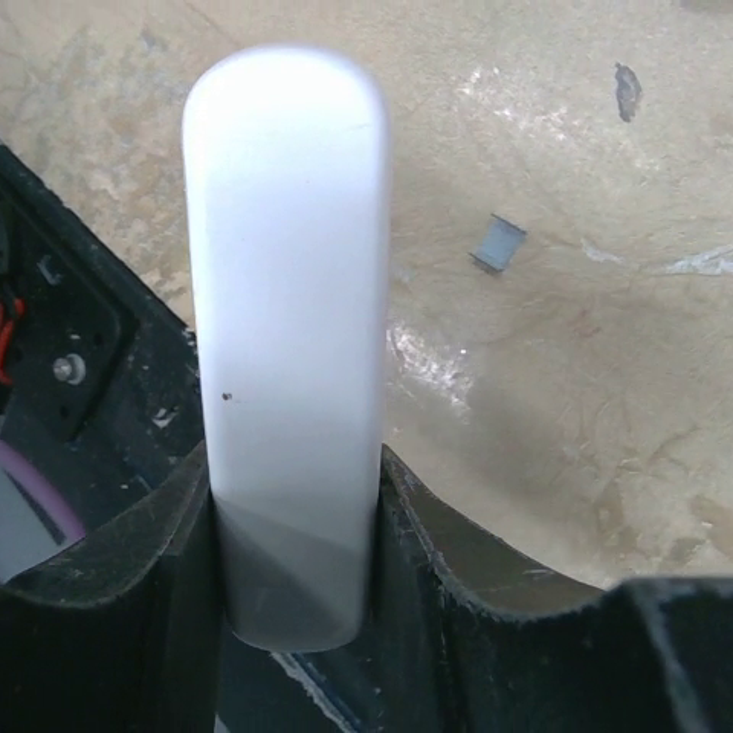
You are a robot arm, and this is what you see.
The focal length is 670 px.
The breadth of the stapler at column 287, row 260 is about 26 mm.
